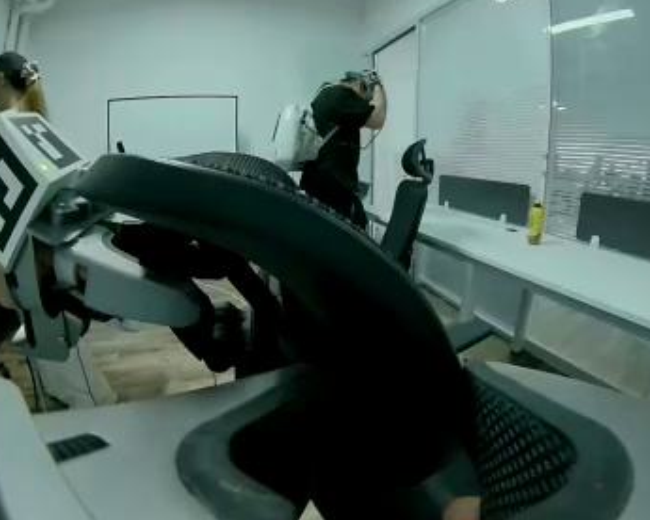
(1) How far away does the table at x=641, y=294 sit from the point where this was shot?
Solution: approx. 534 millimeters
(2) Which has the lower depth value, the point at x=594, y=357 or the point at x=511, y=270?
Solution: the point at x=511, y=270
(3) quick check: the point at x=500, y=70 or the point at x=183, y=347 closer to cam?
Solution: the point at x=500, y=70
(4) Please give distance of the point at x=594, y=357 from the table at x=641, y=294.
Solution: approx. 884 millimeters
(5) Farther one, the point at x=347, y=53 or the point at x=588, y=242?
Solution: the point at x=347, y=53
(6) Tell me how far into the scene the point at x=596, y=42 sits, measured from the camera.
Solution: approx. 678 millimeters
(7) What's the as-the-crow-flies distance from the point at x=500, y=70 to the point at x=588, y=242?
Solution: approx. 1150 millimeters
